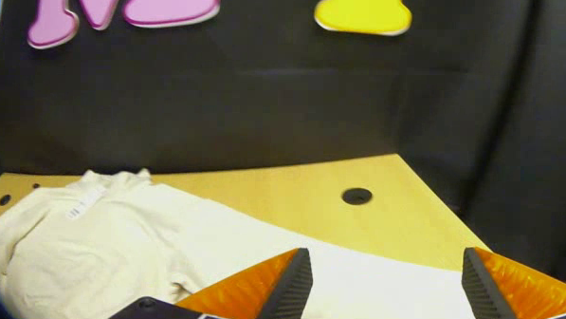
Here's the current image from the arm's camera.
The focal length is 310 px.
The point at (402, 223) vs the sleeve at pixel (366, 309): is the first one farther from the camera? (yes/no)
yes
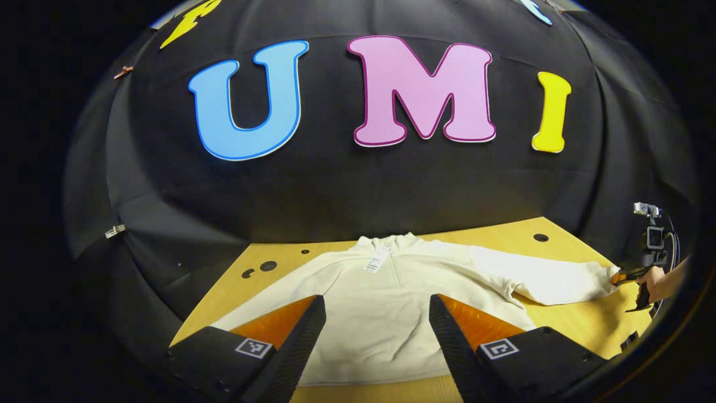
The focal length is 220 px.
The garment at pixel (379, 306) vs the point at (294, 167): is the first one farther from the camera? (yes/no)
no
